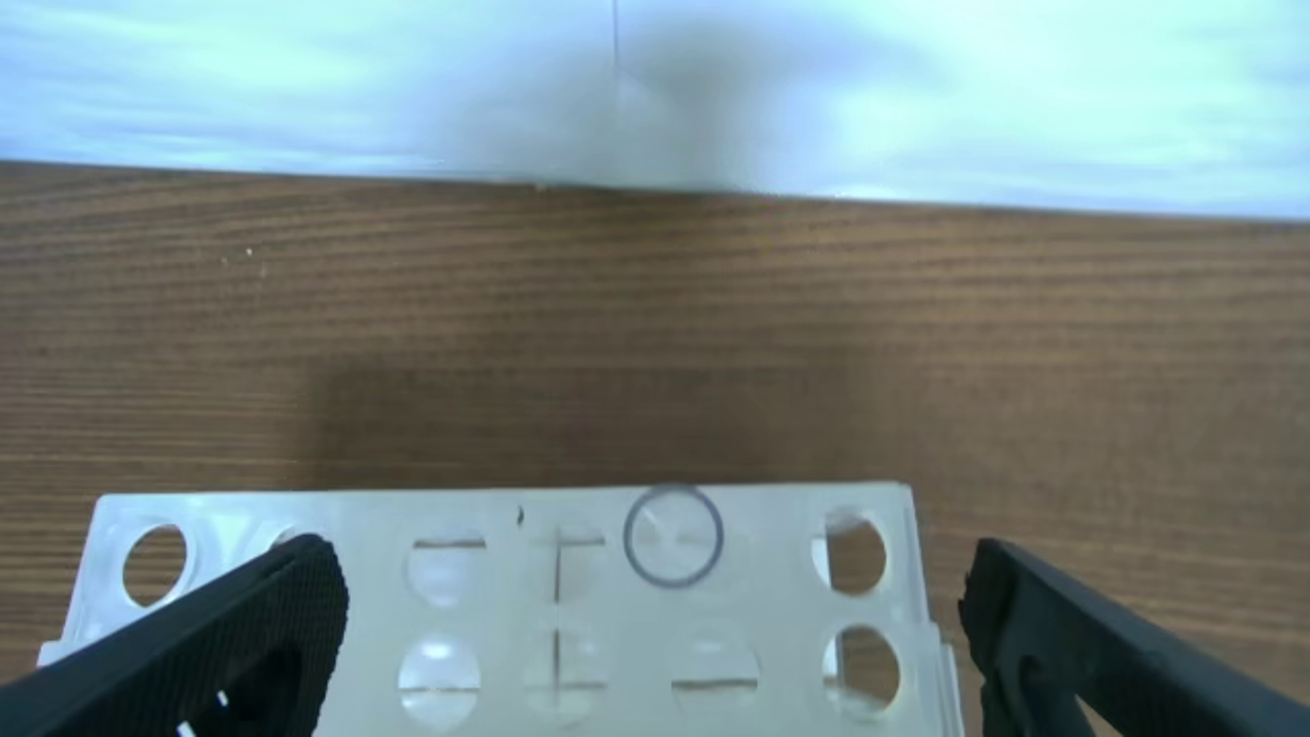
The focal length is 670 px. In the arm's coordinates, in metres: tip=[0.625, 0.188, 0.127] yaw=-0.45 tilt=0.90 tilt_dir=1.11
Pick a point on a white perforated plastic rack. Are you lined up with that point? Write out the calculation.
White perforated plastic rack: at (625, 611)
Where the gripper would land if it went straight down: (650, 602)
Error right in the image: about -0.005 m
Error up in the image: about -0.003 m
Image right, in the arm's axes = (cos(yaw), sin(yaw)) = (cos(-0.45), sin(-0.45)) = (0.900, -0.435)
Image up, in the arm's axes = (-sin(yaw), cos(yaw)) = (0.435, 0.900)
Move = error right * image right + error up * image up = -0.005 * (0.900, -0.435) + (-0.003) * (0.435, 0.900) = (-0.006, -0.001) m
Target = tip + move = (0.625, 0.188) + (-0.006, -0.001) = (0.619, 0.187) m
Length of the move = sqrt((-0.006)^2 + (-0.001)^2) = 0.006 m
Lined up (within 0.02 m)? 0.006 < 0.02, so yes
